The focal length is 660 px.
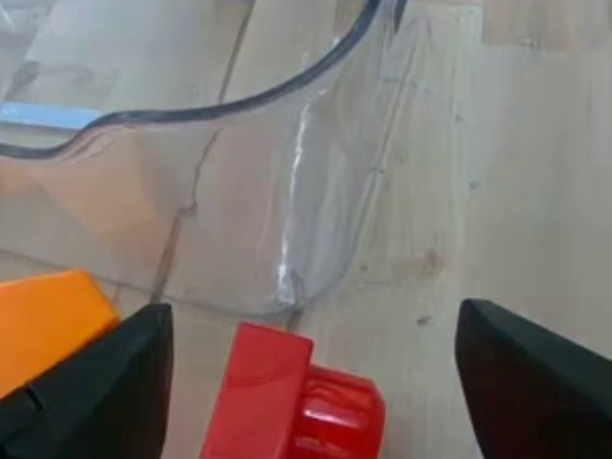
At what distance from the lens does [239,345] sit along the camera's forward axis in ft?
0.517

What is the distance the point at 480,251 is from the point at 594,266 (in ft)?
0.103

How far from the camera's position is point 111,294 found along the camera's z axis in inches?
7.98

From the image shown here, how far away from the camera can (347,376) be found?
16.4 cm

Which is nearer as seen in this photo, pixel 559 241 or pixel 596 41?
pixel 559 241

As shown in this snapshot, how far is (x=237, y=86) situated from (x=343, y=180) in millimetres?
57

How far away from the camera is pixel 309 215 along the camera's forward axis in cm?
21.0

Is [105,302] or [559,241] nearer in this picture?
[105,302]

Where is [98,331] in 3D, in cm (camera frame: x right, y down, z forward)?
(-5.2, 2.6, 16.4)

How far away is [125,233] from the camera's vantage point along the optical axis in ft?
0.695

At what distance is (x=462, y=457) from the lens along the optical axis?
0.562 feet

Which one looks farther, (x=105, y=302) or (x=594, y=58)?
(x=594, y=58)

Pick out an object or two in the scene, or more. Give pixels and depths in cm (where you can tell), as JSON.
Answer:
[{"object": "red brick", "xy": [284, 455], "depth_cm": 14.5}, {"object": "clear bin", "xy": [211, 64]}]

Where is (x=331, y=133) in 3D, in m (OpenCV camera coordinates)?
(0.008, -0.033, 0.226)

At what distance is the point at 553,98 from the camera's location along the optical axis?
226 mm

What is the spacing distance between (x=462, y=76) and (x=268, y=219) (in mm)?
86

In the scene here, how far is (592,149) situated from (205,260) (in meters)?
0.127

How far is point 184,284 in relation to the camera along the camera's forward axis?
20.2 centimetres
